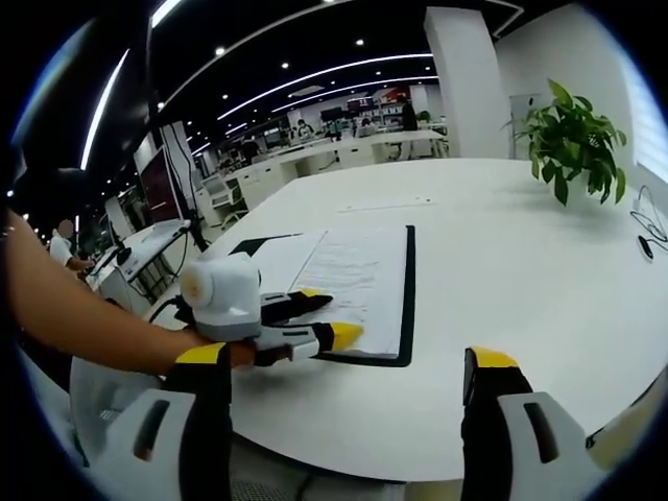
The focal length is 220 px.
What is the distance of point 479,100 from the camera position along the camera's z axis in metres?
1.75

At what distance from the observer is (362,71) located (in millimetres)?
4714

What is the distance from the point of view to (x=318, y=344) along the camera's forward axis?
0.698ft

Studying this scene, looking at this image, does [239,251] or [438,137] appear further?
[438,137]

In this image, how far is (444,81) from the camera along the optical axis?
1915 mm

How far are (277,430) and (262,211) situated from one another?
798 millimetres

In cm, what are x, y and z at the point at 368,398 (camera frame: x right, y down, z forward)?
(2.7, 14.7, 19.3)

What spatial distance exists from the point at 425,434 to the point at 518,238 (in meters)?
0.39

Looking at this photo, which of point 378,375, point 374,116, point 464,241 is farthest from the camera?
point 374,116

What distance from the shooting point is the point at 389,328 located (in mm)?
251

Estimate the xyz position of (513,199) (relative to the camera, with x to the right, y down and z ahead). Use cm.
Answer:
(47.7, -15.6, 46.7)

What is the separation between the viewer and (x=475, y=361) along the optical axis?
0.09 m

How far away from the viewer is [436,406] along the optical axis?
165 millimetres

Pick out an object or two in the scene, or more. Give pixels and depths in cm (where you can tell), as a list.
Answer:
- folder [409, 297]: 29.3 cm
- bare forearm [73, 314]

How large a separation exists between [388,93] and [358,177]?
6375 millimetres

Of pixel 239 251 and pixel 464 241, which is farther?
pixel 239 251

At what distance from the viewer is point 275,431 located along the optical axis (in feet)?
0.56

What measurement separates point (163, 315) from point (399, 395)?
536 mm
